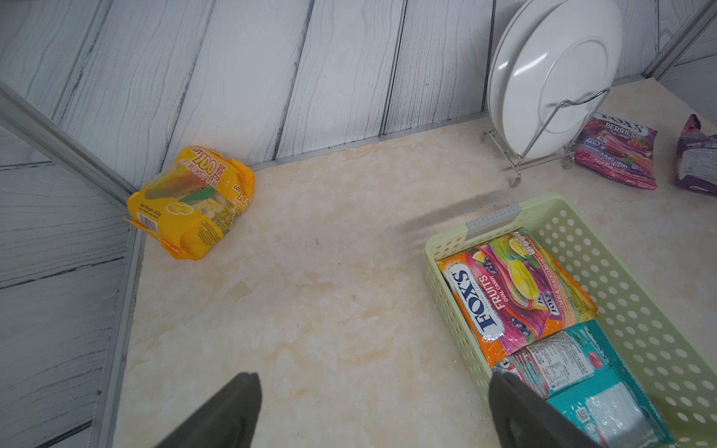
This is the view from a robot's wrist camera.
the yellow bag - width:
13.6cm
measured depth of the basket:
26.4cm
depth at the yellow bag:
38.2cm
